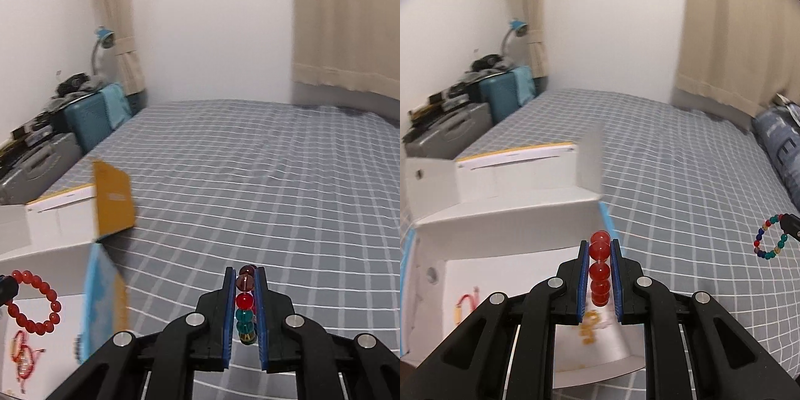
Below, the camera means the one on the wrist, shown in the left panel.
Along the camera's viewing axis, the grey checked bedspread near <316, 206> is 49 cm out.
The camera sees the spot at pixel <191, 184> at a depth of 64 cm.
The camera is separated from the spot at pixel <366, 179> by 55 cm.
